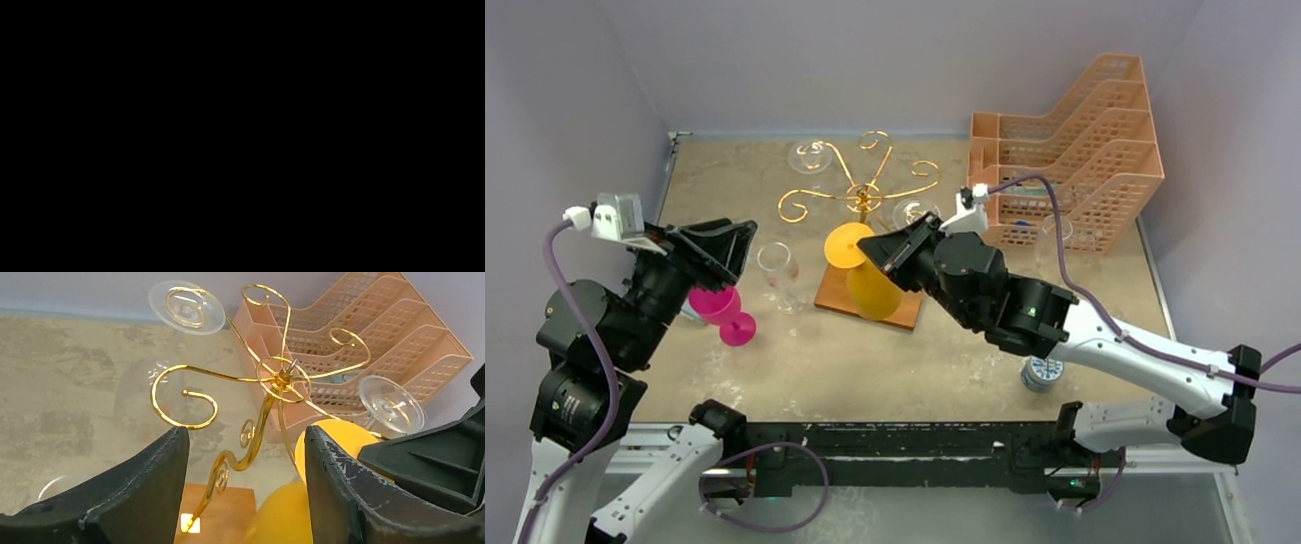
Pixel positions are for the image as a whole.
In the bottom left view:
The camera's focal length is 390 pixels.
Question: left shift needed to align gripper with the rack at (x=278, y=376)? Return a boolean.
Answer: false

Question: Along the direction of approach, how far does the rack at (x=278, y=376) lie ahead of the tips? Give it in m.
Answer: 0.156 meters

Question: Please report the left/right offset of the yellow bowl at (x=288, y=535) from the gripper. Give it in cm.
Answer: 2.4 centimeters to the right

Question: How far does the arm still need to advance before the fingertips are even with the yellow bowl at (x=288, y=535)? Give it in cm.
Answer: 2.1 centimeters

